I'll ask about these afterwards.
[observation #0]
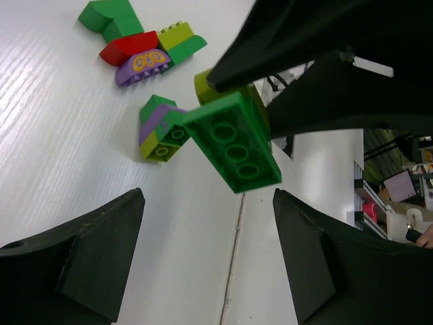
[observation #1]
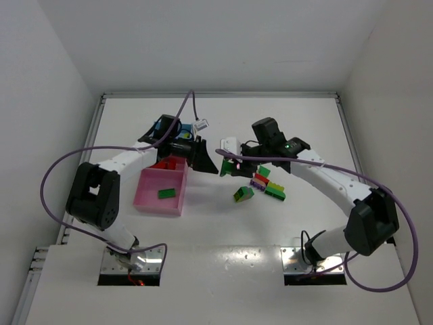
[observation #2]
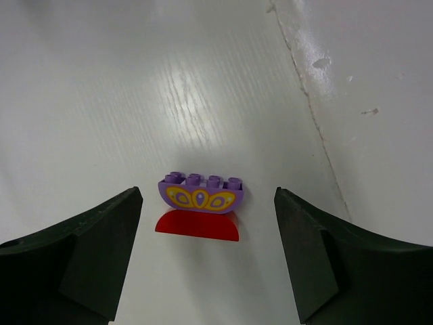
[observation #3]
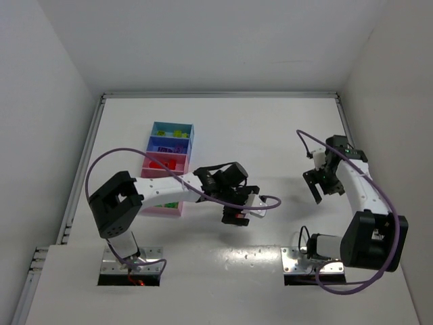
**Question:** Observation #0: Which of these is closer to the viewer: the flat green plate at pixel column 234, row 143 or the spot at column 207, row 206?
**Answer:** flat green plate at pixel column 234, row 143

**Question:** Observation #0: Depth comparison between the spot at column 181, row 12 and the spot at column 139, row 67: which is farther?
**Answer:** spot at column 181, row 12

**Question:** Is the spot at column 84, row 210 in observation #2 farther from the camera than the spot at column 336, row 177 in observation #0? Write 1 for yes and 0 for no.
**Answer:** 0

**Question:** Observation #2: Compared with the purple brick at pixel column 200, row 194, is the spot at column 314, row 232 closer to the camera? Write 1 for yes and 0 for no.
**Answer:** 1

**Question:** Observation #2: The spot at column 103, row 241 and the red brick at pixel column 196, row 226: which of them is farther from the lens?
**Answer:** red brick at pixel column 196, row 226

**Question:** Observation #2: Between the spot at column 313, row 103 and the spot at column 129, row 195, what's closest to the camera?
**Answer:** spot at column 129, row 195

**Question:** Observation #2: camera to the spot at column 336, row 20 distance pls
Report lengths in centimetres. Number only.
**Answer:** 19.7

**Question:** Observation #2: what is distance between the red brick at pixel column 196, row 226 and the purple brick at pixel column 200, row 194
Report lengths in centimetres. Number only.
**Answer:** 2.8

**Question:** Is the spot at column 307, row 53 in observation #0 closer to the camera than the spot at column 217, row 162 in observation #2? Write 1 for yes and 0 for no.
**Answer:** 1

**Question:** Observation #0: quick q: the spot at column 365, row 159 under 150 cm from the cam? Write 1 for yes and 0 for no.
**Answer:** 0

